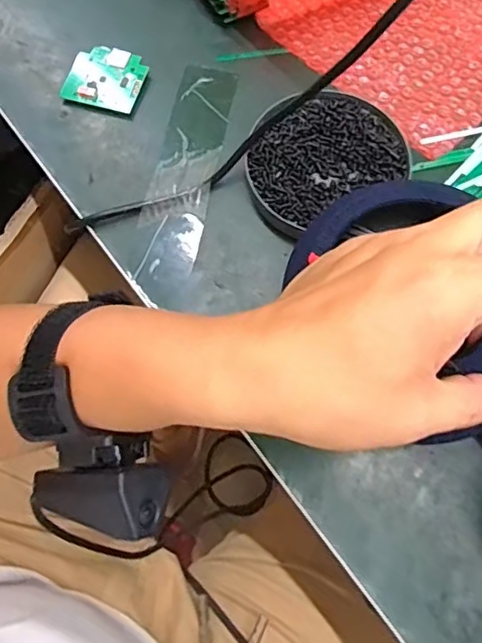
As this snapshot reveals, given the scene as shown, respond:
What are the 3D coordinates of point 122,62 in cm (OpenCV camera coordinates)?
(-9.5, -20.8, 41.3)

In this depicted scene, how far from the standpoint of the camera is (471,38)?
414 mm

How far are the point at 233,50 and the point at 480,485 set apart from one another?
350mm

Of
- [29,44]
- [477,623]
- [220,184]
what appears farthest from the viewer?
[29,44]

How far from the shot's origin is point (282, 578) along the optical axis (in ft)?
1.621

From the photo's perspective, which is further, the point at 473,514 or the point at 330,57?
the point at 330,57

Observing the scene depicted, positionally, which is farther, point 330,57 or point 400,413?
point 330,57

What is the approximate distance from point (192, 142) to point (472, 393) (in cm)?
26.5

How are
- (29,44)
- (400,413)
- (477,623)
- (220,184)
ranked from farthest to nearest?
(29,44)
(220,184)
(477,623)
(400,413)

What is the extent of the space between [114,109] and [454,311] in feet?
1.033

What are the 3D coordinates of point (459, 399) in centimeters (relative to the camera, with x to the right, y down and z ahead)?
(8.8, 2.8, 23.7)

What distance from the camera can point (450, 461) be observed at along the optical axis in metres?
0.351

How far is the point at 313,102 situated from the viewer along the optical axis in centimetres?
38.5

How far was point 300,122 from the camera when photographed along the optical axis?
380 mm

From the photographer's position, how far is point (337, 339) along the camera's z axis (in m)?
0.214

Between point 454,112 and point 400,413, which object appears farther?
point 454,112

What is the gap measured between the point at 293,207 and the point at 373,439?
0.617 ft

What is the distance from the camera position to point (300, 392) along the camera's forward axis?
21.9 centimetres

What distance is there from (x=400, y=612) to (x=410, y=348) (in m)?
0.190

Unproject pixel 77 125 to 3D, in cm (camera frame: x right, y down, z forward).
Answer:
(-12.8, -15.3, 41.2)

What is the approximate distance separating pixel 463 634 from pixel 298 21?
42.2 cm

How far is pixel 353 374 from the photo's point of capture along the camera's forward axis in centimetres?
21.5

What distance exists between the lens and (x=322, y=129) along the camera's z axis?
0.379m
